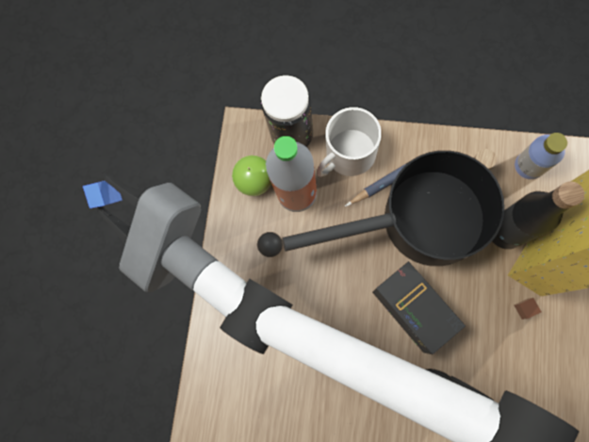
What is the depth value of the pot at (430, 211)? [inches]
33.1
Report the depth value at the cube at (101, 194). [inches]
22.6
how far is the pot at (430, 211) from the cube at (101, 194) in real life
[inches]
20.6
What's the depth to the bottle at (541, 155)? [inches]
30.2
